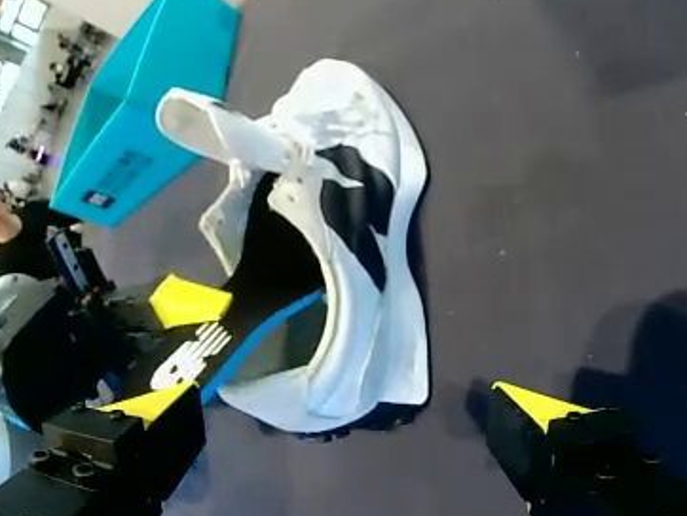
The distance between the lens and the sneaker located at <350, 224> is 23 cm.
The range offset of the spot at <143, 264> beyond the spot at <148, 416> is 47 cm.
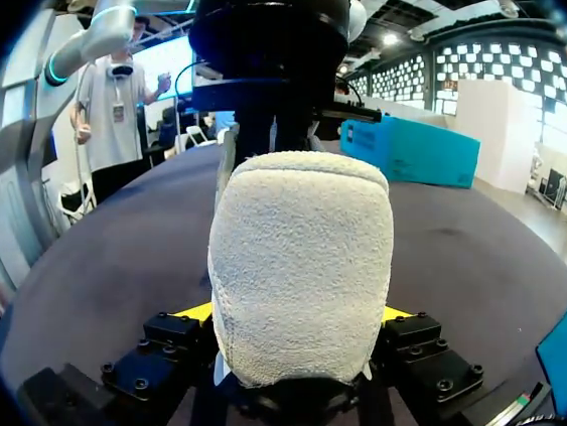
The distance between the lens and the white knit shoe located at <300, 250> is 6 cm.
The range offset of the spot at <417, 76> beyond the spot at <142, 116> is 223 cm.
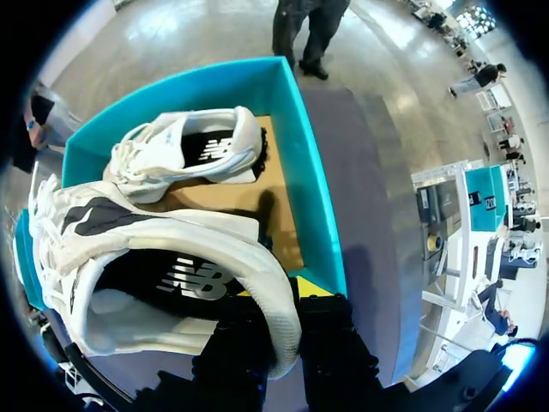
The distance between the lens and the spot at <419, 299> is 37 cm.
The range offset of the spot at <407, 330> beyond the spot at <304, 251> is 8 cm.
